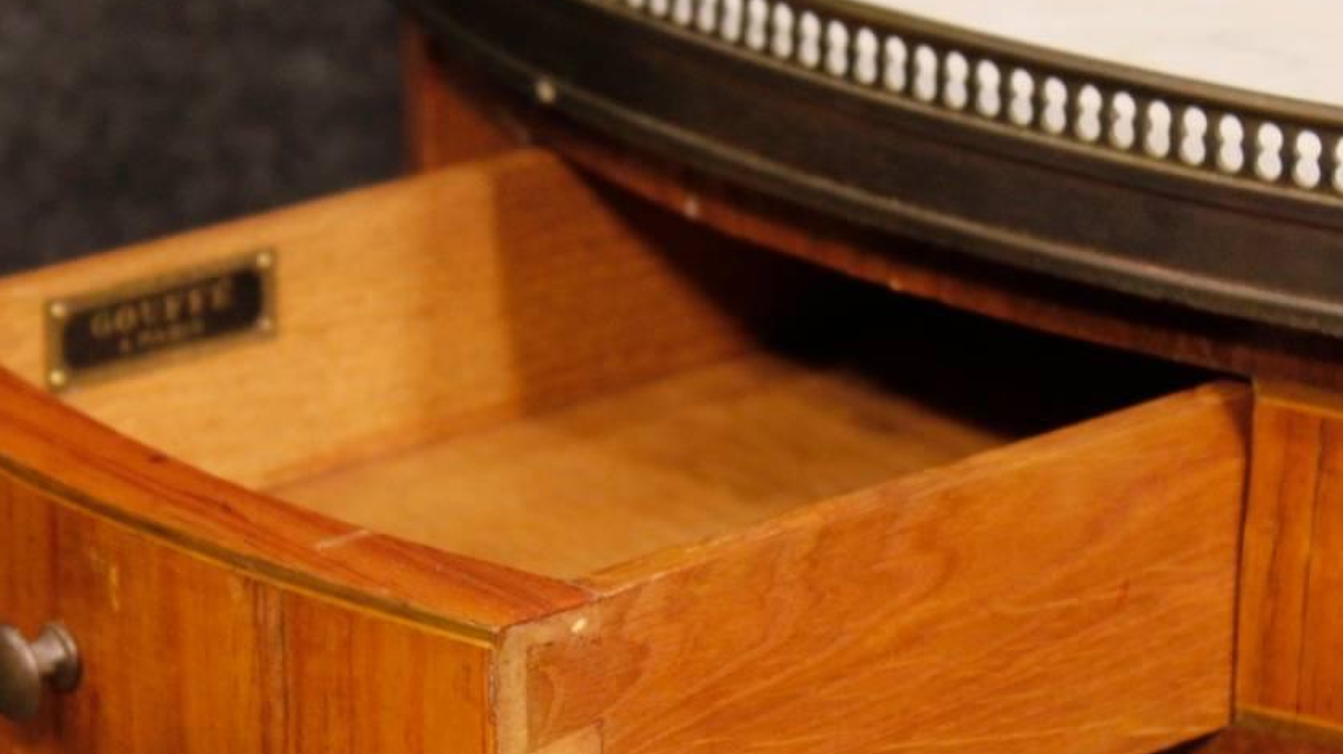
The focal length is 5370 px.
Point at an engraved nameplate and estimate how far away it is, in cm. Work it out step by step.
Location: (159, 320)
Opposite edges: (47, 353), (275, 284)
Size in the image = √((275 − 47)² + (353 − 284)²) = 238 px
Physical size ≈ 5.5 cm
Distance = focal length × physical size / size in the image = 5370 × 5.5 / 238 = 124.1 cm
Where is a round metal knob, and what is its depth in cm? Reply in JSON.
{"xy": [26, 668], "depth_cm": 110.5}
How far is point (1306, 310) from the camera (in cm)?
106.3
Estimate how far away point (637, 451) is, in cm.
131.7
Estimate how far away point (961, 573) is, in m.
1.089
